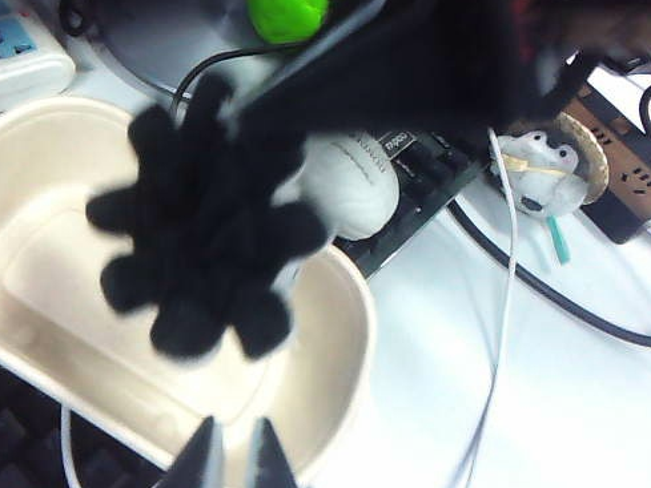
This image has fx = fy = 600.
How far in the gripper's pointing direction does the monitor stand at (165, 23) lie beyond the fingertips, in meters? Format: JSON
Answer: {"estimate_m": 0.389}
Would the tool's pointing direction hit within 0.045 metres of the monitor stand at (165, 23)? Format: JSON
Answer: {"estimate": false}
